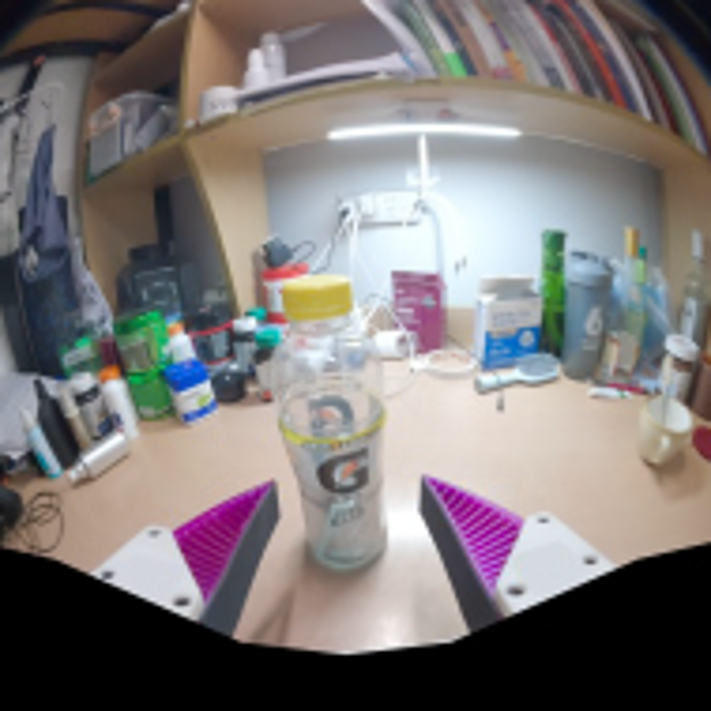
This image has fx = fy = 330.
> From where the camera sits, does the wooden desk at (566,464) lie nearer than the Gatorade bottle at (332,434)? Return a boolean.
false
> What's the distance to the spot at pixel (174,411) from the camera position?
50.2 cm
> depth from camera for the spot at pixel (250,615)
19.1 cm
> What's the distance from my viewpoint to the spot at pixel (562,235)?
49.2 cm
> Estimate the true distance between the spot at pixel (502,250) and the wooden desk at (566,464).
55.4 cm
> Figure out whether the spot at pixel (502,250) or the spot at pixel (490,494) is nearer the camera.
the spot at pixel (490,494)
